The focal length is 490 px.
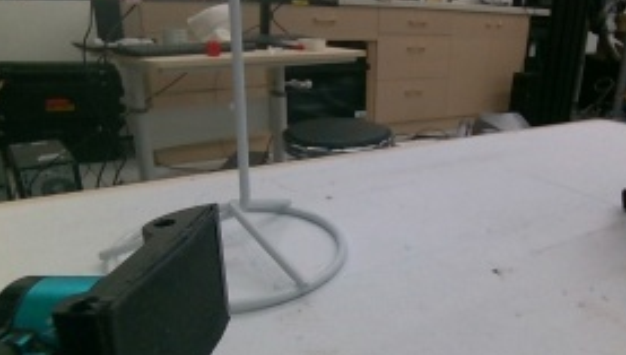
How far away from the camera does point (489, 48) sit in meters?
3.255

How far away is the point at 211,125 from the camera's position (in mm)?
1984

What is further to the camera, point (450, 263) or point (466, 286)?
point (450, 263)

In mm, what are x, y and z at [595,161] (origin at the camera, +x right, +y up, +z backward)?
(294, 17, -477)

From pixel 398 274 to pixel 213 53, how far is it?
4.402ft

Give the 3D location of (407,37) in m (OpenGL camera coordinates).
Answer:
(0.581, 0.846, -2.970)

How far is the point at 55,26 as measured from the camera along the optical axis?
110.67 inches

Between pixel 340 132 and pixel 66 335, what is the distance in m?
1.351

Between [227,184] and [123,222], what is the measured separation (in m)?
0.095

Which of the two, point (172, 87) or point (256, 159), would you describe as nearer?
point (172, 87)

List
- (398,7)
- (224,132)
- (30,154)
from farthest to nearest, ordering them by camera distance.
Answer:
(398,7)
(224,132)
(30,154)

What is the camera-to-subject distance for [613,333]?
0.698ft

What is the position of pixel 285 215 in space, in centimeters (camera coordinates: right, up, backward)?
(-1.8, -2.8, -35.8)

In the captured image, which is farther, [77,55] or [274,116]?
[77,55]

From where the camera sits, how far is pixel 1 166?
147.3cm

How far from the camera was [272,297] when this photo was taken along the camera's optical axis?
0.819 ft

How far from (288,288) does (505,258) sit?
133mm

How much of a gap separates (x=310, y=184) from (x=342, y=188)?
0.029 m

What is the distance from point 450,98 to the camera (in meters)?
3.272

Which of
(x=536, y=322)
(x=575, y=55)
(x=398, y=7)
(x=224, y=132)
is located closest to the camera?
(x=536, y=322)

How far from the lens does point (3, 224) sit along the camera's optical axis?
353 millimetres

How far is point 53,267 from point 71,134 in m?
2.515

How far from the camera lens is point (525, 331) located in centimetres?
21.8
